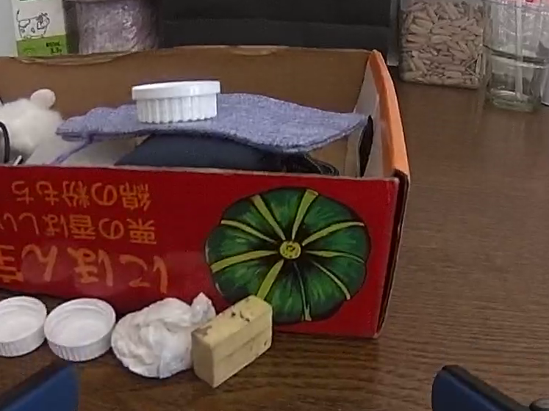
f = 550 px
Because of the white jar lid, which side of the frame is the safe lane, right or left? Right.
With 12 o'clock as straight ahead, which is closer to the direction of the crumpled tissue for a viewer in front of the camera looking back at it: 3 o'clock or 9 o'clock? 3 o'clock.
